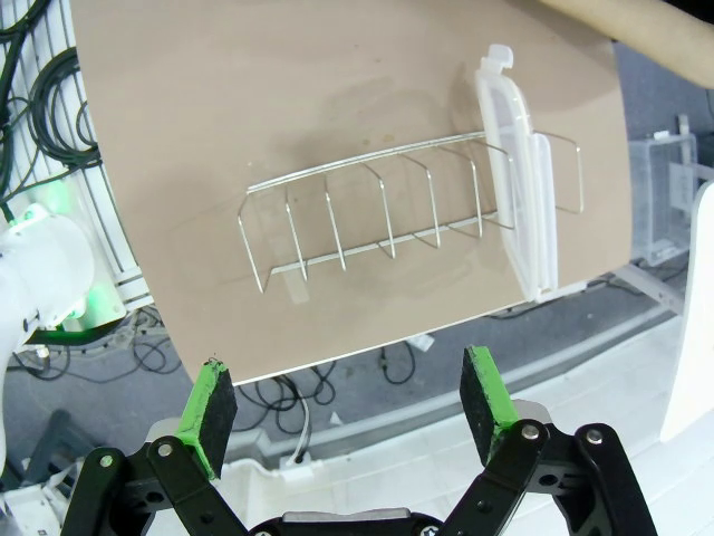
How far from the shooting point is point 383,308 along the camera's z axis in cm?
44.5

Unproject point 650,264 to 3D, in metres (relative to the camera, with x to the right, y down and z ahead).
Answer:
(1.241, -0.054, 1.399)

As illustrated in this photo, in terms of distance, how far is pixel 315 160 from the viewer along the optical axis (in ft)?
1.249

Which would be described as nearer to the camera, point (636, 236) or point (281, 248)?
point (281, 248)

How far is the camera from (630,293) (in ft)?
5.349

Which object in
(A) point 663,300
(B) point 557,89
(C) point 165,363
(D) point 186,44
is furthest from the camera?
(C) point 165,363

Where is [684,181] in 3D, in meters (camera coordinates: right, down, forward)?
(1.452, -0.423, 1.342)

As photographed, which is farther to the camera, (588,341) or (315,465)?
(588,341)

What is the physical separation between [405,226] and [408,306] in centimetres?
9.2

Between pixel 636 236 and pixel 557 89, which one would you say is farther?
pixel 636 236

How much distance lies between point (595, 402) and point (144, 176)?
169.5 cm

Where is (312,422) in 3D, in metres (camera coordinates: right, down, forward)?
(-0.178, 0.593, 1.581)

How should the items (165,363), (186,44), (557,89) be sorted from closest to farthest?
(186,44), (557,89), (165,363)

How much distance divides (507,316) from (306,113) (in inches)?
54.34

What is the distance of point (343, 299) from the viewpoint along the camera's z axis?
435 millimetres

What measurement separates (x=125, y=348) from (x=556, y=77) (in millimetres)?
1546

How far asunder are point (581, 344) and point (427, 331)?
1.545 meters

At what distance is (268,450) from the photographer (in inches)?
61.13

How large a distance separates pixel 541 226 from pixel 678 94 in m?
1.862

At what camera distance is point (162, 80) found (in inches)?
13.03

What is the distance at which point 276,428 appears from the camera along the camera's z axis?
1.567 metres

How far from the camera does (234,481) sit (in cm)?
142.6

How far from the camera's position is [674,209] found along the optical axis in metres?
1.454
